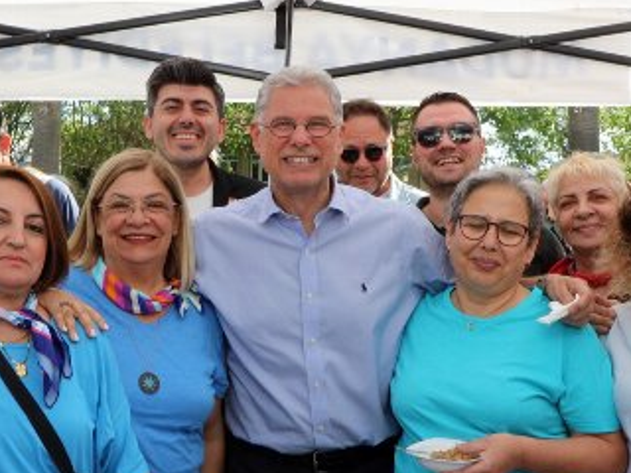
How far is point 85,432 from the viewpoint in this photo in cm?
225

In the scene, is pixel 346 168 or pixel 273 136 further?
pixel 346 168

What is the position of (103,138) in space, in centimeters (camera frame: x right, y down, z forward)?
(-483, -222, 2180)

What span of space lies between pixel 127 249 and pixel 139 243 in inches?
1.5

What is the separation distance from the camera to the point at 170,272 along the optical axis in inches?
115

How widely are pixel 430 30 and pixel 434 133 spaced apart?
5.06 ft

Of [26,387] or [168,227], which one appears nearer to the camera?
[26,387]

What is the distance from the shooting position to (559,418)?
2.58 m

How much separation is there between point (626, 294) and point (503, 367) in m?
0.50

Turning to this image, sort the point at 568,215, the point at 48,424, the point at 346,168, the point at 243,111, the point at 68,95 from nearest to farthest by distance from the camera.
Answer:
the point at 48,424 < the point at 568,215 < the point at 346,168 < the point at 68,95 < the point at 243,111

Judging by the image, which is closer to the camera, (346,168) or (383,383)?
(383,383)

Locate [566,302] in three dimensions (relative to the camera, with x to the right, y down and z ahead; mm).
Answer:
(686, 182, 2708)

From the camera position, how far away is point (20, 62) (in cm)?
523

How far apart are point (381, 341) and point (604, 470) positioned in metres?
0.73

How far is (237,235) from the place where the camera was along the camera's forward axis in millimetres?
3081

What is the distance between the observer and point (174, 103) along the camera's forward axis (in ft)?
12.3

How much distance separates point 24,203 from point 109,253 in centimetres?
49

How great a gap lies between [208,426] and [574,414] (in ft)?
3.57

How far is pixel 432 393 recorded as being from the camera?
262 centimetres

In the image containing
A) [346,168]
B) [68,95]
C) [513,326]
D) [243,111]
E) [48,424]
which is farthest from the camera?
[243,111]

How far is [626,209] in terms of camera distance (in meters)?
2.77

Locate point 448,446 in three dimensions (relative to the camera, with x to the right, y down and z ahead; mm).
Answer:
(327, 521, 2412)

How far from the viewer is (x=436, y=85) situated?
5431mm
